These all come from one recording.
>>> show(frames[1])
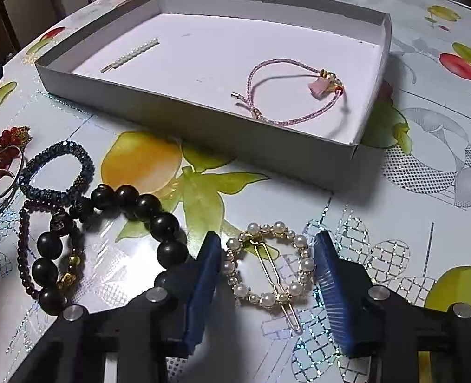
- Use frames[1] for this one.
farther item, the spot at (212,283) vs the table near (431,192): The table near (431,192)
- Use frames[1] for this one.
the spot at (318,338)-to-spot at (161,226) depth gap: 2.5 centimetres
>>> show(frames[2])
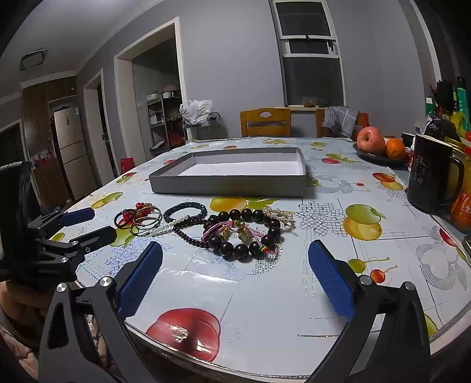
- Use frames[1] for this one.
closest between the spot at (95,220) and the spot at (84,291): The spot at (84,291)
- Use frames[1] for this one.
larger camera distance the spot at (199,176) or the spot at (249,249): The spot at (199,176)
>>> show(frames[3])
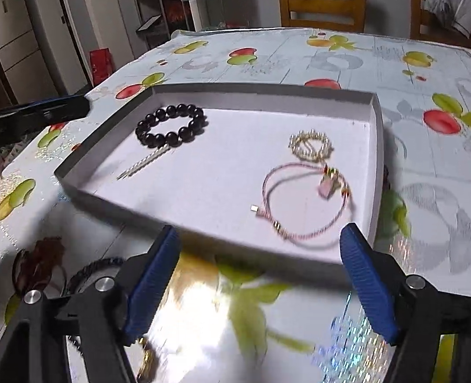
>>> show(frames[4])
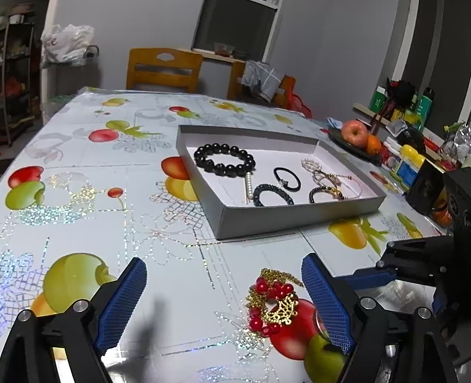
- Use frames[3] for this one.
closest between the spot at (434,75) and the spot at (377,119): The spot at (377,119)
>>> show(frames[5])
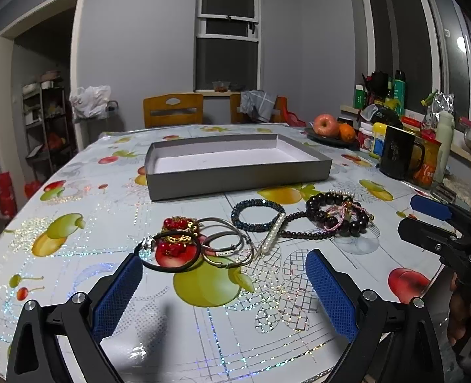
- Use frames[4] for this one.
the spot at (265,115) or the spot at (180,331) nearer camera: The spot at (180,331)
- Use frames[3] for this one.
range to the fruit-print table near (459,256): 14.3 centimetres
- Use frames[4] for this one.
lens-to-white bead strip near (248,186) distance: 27.1 centimetres
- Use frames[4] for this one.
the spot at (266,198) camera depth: 26.6 centimetres
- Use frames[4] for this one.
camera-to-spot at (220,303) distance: 14.3 centimetres
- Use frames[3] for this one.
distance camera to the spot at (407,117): 26.0 centimetres
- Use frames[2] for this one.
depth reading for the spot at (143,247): 19.5 centimetres
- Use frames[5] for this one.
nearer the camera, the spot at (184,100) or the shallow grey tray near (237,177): The shallow grey tray near (237,177)
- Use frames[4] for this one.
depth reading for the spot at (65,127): 30.0 centimetres
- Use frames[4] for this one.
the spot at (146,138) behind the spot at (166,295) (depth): 19.2 centimetres
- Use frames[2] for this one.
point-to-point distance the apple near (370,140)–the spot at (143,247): 55.3 centimetres
